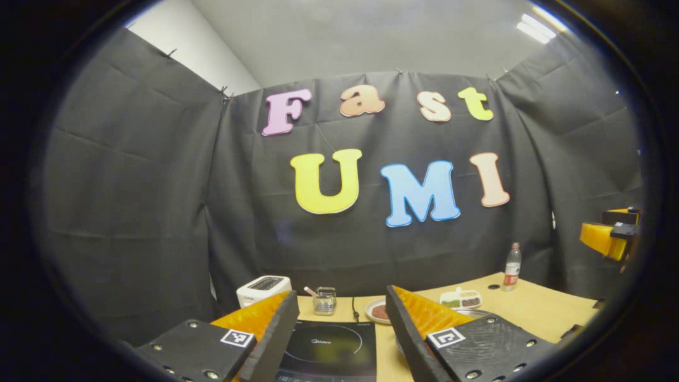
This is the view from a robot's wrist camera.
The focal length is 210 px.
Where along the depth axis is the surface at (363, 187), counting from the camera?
Approximately 94.3 centimeters
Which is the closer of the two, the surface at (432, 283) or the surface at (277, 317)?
The surface at (277, 317)
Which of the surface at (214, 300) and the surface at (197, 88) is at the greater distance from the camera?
The surface at (197, 88)
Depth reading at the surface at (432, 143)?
Approximately 95.6 centimeters
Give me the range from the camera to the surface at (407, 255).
Approximately 87.0 centimeters
